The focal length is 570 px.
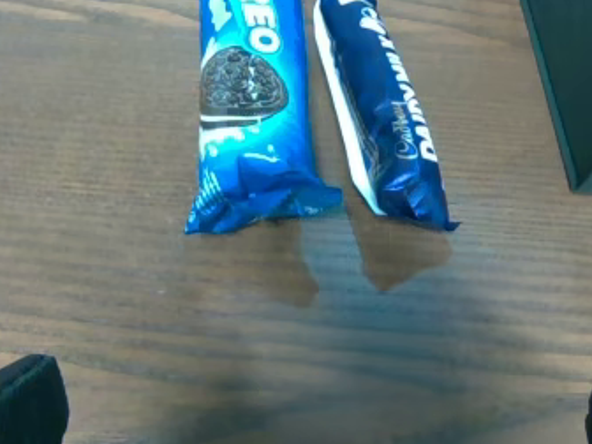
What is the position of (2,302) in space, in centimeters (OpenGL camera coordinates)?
(-10.5, -2.8, -21.2)

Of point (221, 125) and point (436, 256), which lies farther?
point (436, 256)

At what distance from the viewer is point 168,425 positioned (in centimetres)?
19.3

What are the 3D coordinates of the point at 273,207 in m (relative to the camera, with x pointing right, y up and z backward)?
(-0.008, 0.006, -0.212)

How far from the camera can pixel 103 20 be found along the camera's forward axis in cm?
28.9

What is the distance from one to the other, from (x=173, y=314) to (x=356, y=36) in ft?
0.475

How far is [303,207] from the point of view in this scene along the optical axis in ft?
0.716

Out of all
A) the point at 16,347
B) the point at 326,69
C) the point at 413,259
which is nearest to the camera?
the point at 16,347

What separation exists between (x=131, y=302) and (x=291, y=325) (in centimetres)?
5.9

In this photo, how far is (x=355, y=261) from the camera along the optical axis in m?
0.227

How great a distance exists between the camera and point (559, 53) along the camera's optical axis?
0.273m

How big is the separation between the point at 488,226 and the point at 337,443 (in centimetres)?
10.8

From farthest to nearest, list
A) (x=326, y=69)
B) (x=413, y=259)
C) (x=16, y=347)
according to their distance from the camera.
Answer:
(x=326, y=69) > (x=413, y=259) > (x=16, y=347)

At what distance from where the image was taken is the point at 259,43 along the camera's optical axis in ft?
0.750

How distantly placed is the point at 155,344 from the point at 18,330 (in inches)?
1.90

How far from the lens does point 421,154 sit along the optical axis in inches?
8.58

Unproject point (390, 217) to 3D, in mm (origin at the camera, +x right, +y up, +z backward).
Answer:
(39, 2, -237)

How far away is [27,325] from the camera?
20.8 centimetres

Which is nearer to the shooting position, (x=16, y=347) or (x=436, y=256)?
(x=16, y=347)

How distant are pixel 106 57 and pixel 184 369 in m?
0.159

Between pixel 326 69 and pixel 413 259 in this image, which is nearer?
pixel 413 259

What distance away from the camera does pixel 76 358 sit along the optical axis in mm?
203

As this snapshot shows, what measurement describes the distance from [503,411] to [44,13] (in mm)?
279
